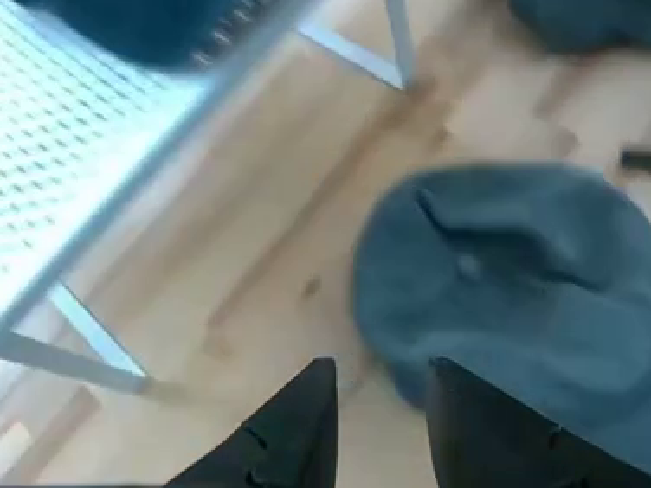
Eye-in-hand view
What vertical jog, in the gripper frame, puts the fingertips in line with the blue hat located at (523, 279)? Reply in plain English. In the gripper's frame, the vertical correction needed to align with the blue hat located at (523, 279) is 6.3cm down.
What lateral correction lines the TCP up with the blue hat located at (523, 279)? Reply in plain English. In the left-right direction, the blue hat located at (523, 279) is displaced from the claw by 11.0cm right.
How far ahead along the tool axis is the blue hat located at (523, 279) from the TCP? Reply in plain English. The fingertips would come level with the blue hat located at (523, 279) after a forward move of 23.6cm.
